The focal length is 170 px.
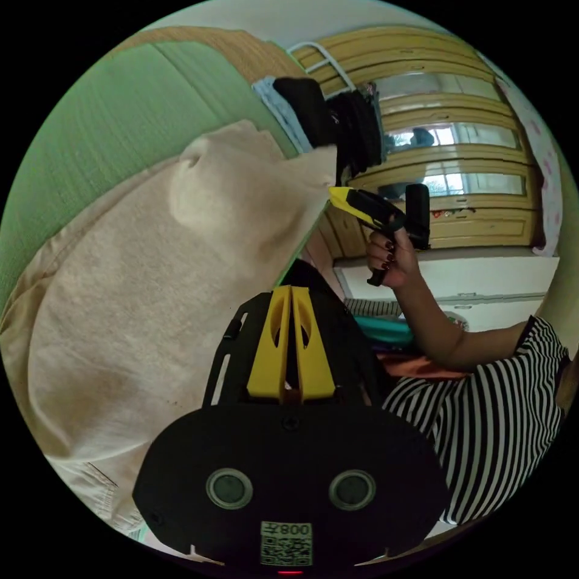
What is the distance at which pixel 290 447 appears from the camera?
38mm

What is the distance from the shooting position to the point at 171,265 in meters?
0.17

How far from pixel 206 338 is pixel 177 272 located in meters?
0.09

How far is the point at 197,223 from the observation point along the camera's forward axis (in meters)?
0.19

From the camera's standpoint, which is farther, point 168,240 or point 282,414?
point 168,240

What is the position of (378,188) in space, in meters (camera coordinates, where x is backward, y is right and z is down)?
(-1.166, 0.738, -0.853)

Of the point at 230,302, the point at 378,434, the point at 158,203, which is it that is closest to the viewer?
the point at 378,434

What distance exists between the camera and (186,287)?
0.602 feet

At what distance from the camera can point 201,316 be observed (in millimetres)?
197

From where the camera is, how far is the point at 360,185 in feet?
3.90

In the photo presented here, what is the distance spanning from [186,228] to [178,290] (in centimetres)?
7.7

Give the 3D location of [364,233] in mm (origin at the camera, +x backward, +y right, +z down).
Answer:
(-1569, 753, -566)

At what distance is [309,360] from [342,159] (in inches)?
42.08

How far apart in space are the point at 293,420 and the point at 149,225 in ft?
0.73

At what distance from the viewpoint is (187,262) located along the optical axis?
0.603ft

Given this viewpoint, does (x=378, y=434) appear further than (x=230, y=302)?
No

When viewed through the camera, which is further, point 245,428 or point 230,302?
point 230,302

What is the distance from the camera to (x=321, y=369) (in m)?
0.07

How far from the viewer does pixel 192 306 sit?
18.9 cm

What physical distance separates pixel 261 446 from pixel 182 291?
0.623 feet

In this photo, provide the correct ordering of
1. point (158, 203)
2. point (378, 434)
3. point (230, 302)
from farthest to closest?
point (230, 302), point (158, 203), point (378, 434)

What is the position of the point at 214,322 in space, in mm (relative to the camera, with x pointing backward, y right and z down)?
(-210, -99, 42)
